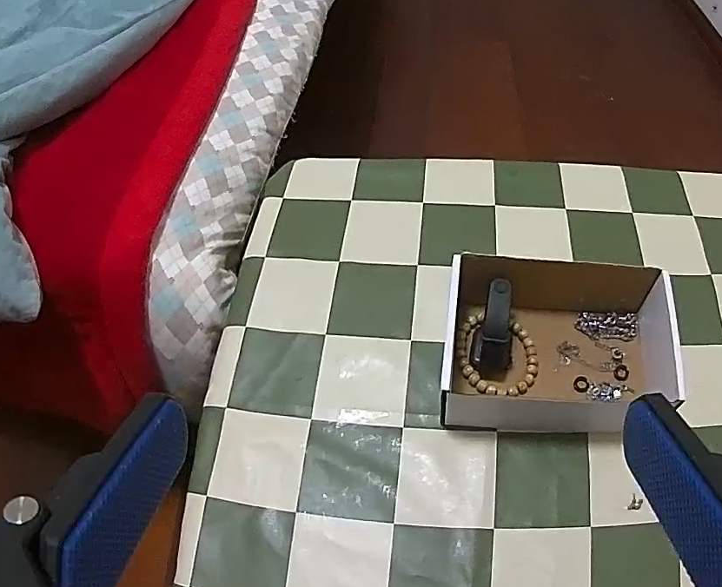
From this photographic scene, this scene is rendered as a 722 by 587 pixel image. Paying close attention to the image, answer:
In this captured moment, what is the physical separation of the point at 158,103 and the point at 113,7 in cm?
20.3

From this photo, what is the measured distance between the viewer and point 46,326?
20.55 inches

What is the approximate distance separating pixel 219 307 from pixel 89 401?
0.860ft

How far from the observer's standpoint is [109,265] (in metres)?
0.48

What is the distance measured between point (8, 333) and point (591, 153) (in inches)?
47.20

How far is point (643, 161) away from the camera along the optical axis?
3.643 feet

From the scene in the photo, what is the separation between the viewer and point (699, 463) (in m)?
0.08

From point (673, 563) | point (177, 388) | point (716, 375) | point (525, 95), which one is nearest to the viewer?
point (673, 563)

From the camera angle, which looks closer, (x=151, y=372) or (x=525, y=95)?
(x=151, y=372)

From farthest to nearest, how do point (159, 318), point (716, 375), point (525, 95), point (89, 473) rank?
1. point (525, 95)
2. point (159, 318)
3. point (716, 375)
4. point (89, 473)

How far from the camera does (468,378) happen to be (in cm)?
41.9

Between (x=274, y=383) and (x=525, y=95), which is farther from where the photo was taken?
(x=525, y=95)

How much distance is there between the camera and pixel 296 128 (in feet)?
4.17

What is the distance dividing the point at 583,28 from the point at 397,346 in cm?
149.0

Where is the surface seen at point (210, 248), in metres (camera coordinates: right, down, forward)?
(-0.155, -0.044, 0.532)

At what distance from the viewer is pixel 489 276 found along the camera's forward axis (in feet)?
1.39

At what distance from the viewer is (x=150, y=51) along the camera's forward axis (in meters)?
0.68

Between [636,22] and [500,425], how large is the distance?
1.69m

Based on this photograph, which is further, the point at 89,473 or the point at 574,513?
the point at 574,513

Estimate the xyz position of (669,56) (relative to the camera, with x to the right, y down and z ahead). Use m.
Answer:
(0.961, -0.729, 1.342)

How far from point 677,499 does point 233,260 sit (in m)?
0.52

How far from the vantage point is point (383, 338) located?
1.495 ft

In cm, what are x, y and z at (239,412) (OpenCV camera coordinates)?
(-10.2, 10.0, 43.1)
